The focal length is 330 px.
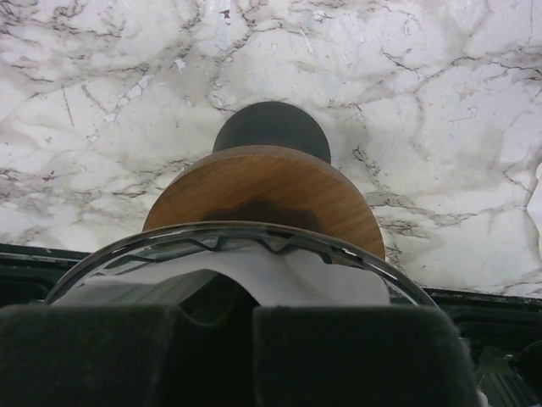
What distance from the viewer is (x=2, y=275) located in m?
0.328

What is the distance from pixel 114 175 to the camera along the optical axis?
0.278 meters

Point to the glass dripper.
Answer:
[339,282]

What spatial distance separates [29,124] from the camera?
10.29 inches

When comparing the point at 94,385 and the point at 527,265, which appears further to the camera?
the point at 527,265

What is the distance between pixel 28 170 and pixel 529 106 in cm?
39.9

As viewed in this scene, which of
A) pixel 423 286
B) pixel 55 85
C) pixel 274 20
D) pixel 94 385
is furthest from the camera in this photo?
pixel 423 286

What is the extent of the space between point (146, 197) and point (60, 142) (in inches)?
3.13

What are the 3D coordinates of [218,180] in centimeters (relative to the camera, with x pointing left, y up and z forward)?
(2.1, 1.0, 12.7)

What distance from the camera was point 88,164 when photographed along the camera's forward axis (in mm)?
275

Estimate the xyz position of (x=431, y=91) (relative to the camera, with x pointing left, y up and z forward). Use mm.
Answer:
(-113, 82, 236)

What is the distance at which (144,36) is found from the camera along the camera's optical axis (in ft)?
0.750

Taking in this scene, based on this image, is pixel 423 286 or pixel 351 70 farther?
pixel 423 286

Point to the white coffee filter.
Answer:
(292, 275)

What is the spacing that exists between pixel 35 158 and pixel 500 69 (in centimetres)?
36.4

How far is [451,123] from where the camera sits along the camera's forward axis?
245mm

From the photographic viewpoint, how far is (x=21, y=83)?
0.247m

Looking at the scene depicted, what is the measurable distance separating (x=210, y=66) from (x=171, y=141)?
0.066 m

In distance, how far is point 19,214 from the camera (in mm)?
301
